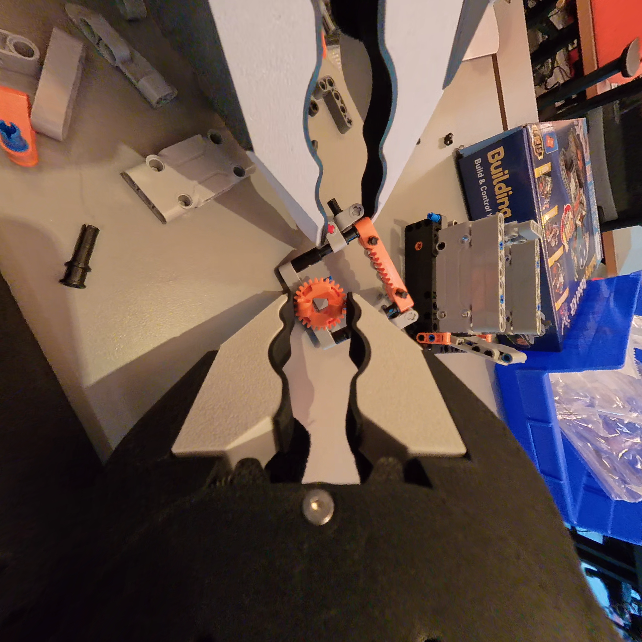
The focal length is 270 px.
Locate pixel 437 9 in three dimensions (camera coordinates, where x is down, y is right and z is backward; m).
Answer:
(-0.087, 0.033, -0.075)

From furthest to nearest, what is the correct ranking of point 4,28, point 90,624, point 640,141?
point 640,141
point 4,28
point 90,624

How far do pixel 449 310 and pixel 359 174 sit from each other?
11.5 cm

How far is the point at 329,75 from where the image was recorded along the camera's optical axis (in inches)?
7.10

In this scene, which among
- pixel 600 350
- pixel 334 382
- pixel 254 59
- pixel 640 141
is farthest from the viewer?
pixel 640 141

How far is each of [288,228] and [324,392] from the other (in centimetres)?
10.2

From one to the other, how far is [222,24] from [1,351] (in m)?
0.110

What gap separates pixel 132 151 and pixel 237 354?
0.100 meters

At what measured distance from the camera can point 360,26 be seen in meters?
0.084

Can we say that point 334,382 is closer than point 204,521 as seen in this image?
No

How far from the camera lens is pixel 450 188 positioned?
0.890ft

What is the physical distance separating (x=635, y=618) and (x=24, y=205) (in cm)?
343.0

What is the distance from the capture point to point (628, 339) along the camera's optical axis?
26.3 cm

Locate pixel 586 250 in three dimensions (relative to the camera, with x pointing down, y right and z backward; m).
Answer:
(-0.096, 0.363, -0.368)

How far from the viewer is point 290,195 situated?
10.9 centimetres

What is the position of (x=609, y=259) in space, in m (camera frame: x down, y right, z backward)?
(-0.277, 1.296, -1.210)

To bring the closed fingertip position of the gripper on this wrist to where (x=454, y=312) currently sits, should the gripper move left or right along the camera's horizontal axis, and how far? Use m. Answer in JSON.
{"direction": "right", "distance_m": 0.088}

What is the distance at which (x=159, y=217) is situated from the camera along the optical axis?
0.118 meters

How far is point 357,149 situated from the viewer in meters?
0.194

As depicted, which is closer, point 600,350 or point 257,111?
point 257,111

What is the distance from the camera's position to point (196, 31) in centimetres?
6.5

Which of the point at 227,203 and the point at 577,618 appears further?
the point at 227,203

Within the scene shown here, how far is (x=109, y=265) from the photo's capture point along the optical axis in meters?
0.108

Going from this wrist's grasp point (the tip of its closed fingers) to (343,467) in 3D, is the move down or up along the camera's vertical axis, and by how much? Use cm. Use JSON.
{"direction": "down", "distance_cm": 11.1}

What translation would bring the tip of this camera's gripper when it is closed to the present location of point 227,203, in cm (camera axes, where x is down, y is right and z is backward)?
(-4.5, -4.8, 1.6)

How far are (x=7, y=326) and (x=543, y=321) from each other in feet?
1.261

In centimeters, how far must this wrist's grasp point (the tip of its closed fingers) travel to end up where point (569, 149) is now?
39.0
